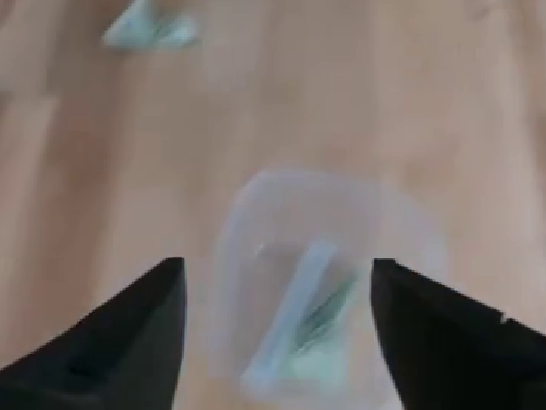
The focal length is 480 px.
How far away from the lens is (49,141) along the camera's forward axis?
24.3cm

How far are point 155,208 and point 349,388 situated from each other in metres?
0.123

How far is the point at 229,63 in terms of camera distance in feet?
0.910

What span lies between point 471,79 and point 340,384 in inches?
7.68

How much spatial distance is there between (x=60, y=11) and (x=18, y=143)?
9.2cm

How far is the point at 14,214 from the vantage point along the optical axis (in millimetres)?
225

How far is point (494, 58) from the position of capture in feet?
1.000

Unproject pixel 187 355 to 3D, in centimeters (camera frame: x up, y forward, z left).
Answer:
(-6.6, 21.1, 3.8)

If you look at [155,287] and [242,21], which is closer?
[155,287]

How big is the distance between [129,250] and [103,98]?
8.9cm

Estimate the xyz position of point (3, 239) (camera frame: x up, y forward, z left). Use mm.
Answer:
(-17, 219, 128)

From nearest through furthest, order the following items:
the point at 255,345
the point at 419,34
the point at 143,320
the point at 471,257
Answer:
1. the point at 143,320
2. the point at 255,345
3. the point at 471,257
4. the point at 419,34

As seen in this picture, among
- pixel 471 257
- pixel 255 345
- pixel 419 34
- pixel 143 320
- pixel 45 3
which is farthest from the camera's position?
pixel 419 34

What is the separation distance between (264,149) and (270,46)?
0.232 feet

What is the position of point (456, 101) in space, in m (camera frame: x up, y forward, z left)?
(0.060, 0.287, -0.106)

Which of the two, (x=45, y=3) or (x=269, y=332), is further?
(x=45, y=3)

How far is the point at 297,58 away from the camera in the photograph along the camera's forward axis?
286mm

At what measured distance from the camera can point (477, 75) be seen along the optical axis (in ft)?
0.977

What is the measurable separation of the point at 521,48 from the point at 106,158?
0.262m

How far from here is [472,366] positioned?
0.071 m

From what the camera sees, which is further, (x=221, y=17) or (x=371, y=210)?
(x=221, y=17)

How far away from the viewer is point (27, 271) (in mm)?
215

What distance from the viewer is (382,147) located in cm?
26.8
